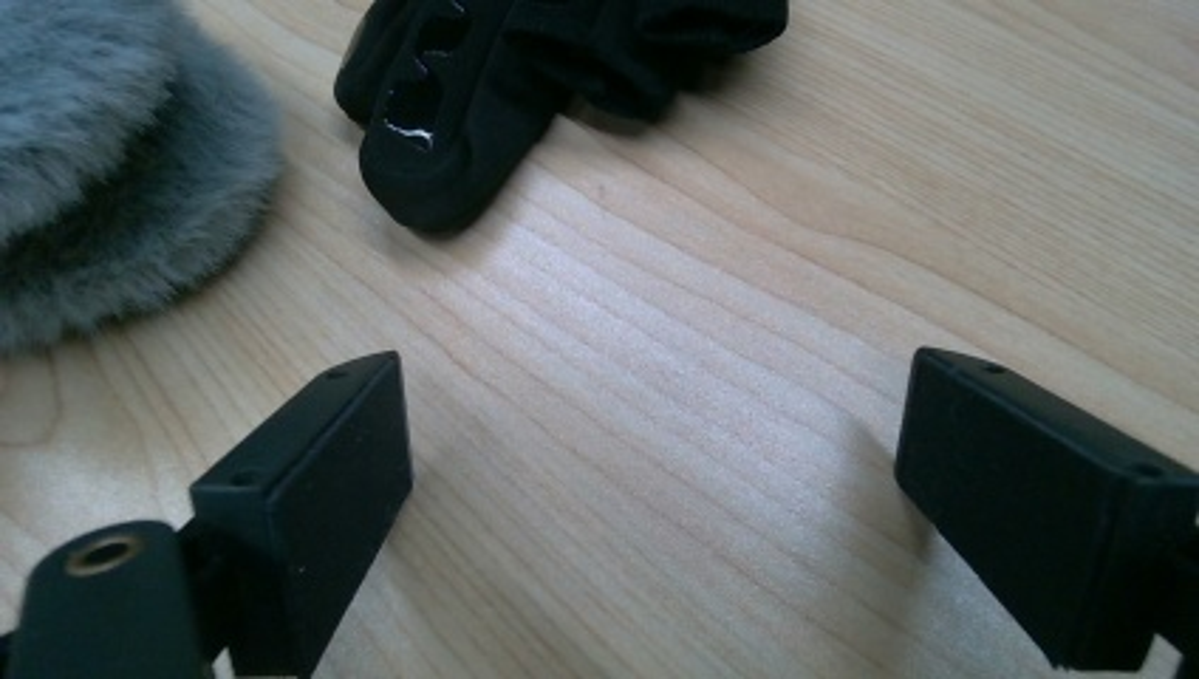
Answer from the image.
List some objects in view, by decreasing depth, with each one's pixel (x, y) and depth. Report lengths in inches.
gray plush object: [193, 185]; 4.3 in
gray plush object: [77, 77]; 3.8 in

